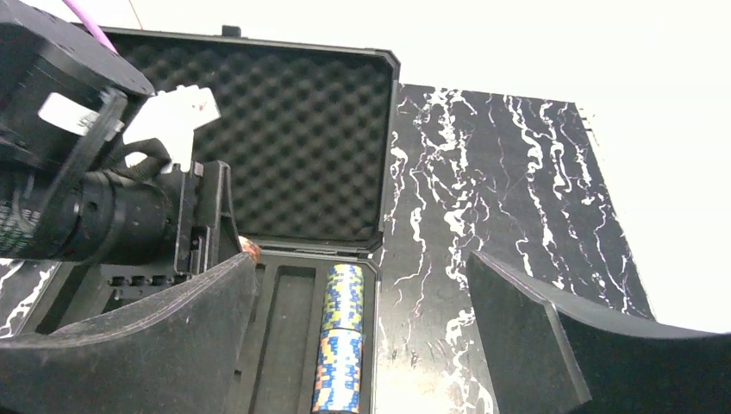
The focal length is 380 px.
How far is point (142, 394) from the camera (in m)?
0.073
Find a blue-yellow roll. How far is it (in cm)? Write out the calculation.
Location: (345, 297)
Endpoints: (342, 327), (344, 264)
Apparent span = sqrt((344 - 342)^2 + (327 - 264)^2) = 63 px
Real span: about 6.4 cm
Distance from the camera = focal length * real span / apparent span = 380 * 6.4 / 63 = 38.6 cm
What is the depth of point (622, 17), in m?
0.566
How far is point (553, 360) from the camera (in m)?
0.081
